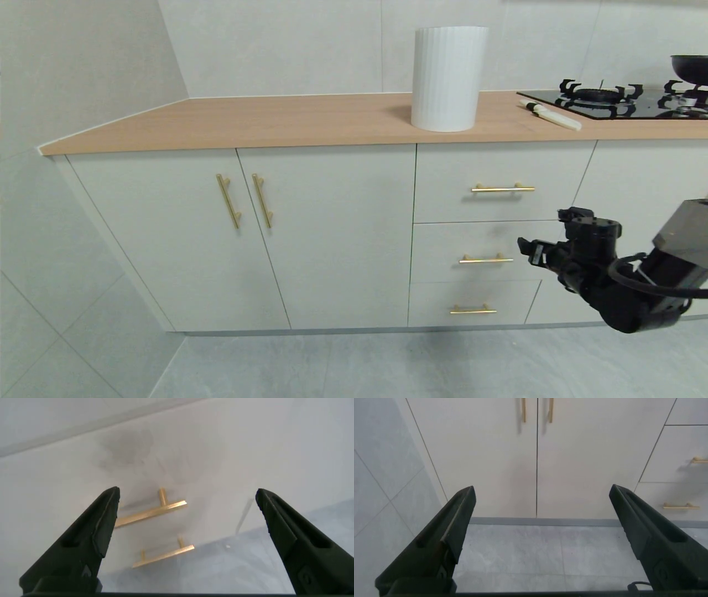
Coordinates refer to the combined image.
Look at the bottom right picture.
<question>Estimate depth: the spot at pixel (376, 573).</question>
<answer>The spot at pixel (376, 573) sits about 494 mm away.</answer>
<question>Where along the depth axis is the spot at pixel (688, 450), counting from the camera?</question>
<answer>I'd say 614 mm.</answer>
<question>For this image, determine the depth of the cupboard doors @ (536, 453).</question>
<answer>It's 641 mm away.</answer>
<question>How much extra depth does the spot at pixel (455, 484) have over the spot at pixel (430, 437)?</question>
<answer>My estimate is 140 mm.</answer>
